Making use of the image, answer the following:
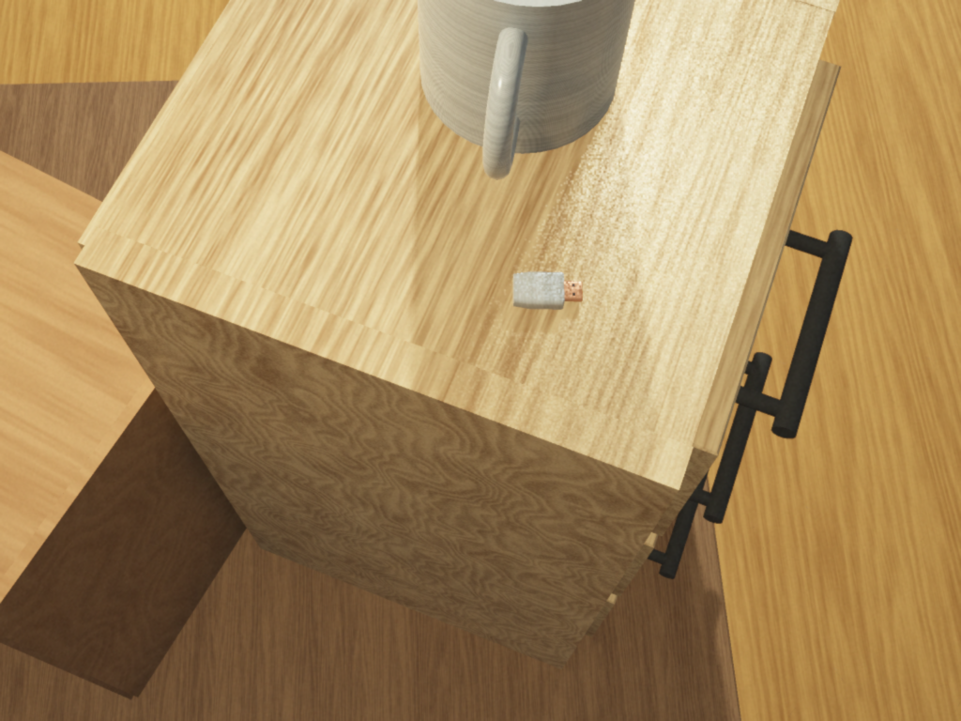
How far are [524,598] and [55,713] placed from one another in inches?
14.24

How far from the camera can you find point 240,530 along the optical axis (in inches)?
31.15

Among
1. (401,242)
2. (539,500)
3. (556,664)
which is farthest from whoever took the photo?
(556,664)

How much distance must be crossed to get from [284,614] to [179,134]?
443mm

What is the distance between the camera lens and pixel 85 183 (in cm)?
91.9

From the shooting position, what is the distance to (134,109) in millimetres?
951

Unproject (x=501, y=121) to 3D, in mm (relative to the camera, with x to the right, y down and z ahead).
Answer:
(7, -79, 357)

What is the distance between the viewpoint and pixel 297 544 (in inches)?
28.65

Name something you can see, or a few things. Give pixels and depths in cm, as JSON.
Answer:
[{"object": "mug", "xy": [554, 74], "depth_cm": 38.5}]

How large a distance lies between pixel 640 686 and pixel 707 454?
16.17 inches

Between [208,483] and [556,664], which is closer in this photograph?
[208,483]

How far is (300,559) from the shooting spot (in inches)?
30.36

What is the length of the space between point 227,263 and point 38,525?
20.4cm

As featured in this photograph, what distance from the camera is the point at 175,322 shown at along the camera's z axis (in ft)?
1.37

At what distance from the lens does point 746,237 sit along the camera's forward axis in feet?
1.36

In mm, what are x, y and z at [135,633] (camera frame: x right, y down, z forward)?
(-220, 174, 689)

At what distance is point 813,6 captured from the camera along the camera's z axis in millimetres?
462

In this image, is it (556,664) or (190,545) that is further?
(556,664)
